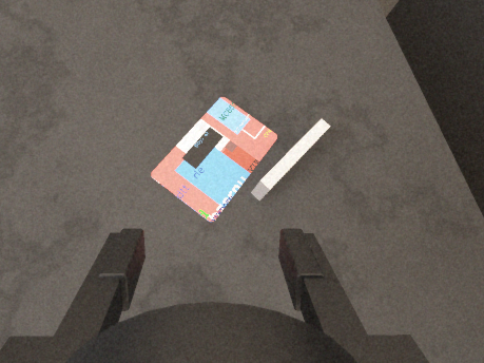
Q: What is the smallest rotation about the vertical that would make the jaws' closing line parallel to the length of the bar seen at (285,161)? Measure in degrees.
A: ~46°
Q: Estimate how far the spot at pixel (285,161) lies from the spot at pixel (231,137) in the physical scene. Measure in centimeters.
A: ~4.8 cm
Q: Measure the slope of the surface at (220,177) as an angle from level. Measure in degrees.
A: ~0°
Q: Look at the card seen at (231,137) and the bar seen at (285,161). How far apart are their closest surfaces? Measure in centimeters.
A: ~0.8 cm
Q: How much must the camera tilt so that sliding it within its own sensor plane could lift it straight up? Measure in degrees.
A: ~66°
